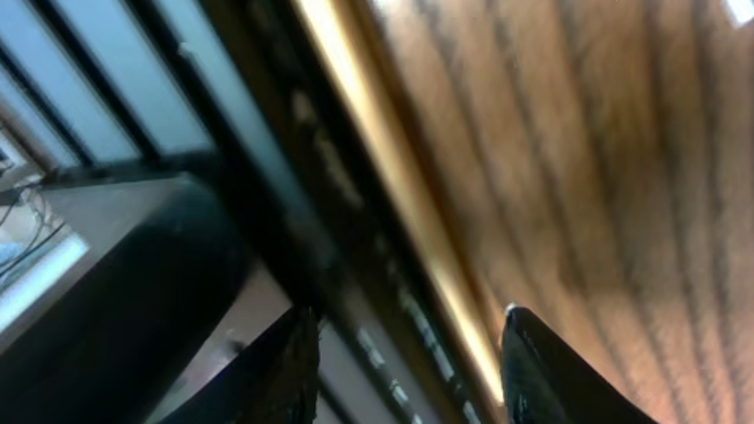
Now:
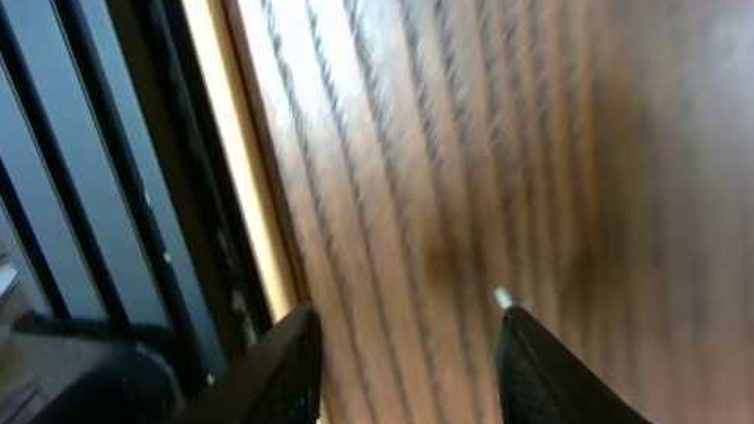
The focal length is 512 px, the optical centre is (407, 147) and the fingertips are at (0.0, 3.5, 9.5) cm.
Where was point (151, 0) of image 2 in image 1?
out of view
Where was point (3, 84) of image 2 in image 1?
out of view
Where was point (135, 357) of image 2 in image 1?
[181, 194]
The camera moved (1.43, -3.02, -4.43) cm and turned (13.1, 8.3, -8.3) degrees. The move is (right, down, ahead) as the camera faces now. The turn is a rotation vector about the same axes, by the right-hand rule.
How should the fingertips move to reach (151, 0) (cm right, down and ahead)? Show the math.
Same point in image 1: out of view, so can't triangulate
Depth by eye ≈ 10.4 cm
Right of the camera = (x - centre x) * depth / focal length = (151 - 407) * 10.4 / 512 = -5.2 cm
Down from the camera = (y - centre y) * depth / focal length = (0 - 147) * 10.4 / 512 = -3.0 cm
Offset = (right, down, depth) - fingertips = (-5.2, -3.0, 10.4) - (0.0, 3.5, 9.5) = (-5.2, -6.5, 0.9) cm
Between the fingers? no
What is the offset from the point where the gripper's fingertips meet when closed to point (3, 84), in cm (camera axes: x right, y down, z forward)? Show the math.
Same point in image 1: out of view, so can't triangulate
Depth by eye ≈ 10.8 cm
Right of the camera = (x - centre x) * depth / focal length = (3 - 407) * 10.8 / 512 = -8.5 cm
Down from the camera = (y - centre y) * depth / focal length = (84 - 147) * 10.8 / 512 = -1.3 cm
Offset = (right, down, depth) - fingertips = (-8.5, -1.3, 10.8) - (0.0, 3.5, 9.5) = (-8.5, -4.8, 1.3) cm
Between the fingers? no
